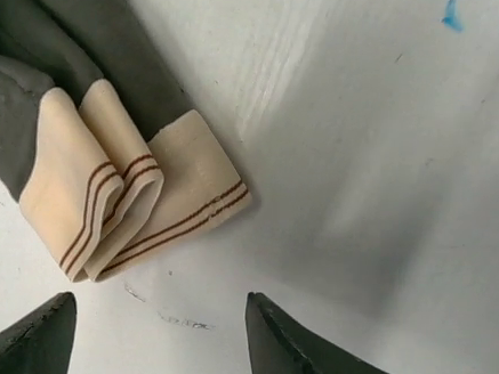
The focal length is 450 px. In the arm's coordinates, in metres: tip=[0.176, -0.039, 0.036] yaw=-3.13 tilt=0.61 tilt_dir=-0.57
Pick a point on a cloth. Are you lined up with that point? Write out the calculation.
Cloth: at (71, 103)
Spot straight below the gripper: (206, 251)
Gap right in the picture ≈ -0.030 m
Gap up in the picture ≈ 0.060 m
Picture right, in the arm's axes = (cos(yaw), sin(yaw)) = (cos(-3.13), sin(-3.13)) = (-1.000, -0.012)
Picture up, in the arm's axes = (-sin(yaw), cos(yaw)) = (0.012, -1.000)
Move = gap right × picture right + gap up × picture up = -0.030 × (-1.000, -0.012) + 0.060 × (0.012, -1.000) = (0.031, -0.060) m
Goal = tip + move = (0.176, -0.039) + (0.031, -0.060) = (0.207, -0.099) m
Distance to move = √(0.031² + (-0.060)²) = 0.068 m
Lined up (within 0.02 m)? 0.068 ≥ 0.02, so no
